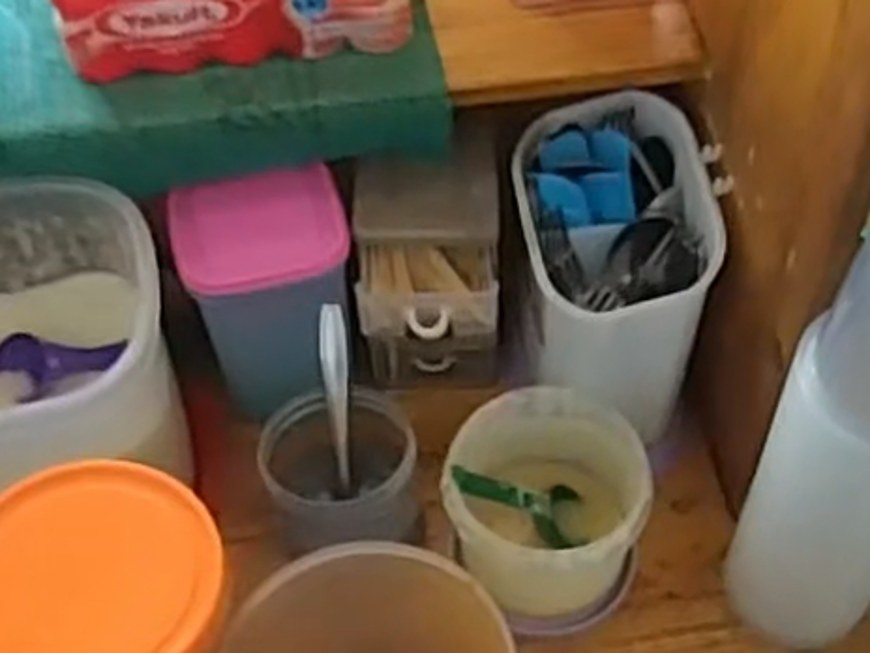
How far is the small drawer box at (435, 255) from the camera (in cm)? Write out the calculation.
Edge pixels: (461, 127), (473, 379)
Real span ≈ 16.2 cm
Span in the image = sqrt((473 - 461)^2 + (379 - 127)^2) = 252 px
Focal length ≈ 1230 px
Depth = focal length * real span / span in the image = 1230 * 16.2 / 252 = 79.1 cm
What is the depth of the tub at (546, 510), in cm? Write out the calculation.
Edge pixels: (549, 386), (549, 634)
Real span ≈ 14.9 cm
Span in the image = 634 - 386 = 248 px
Depth = focal length * real span / span in the image = 1230 * 14.9 / 248 = 73.9 cm
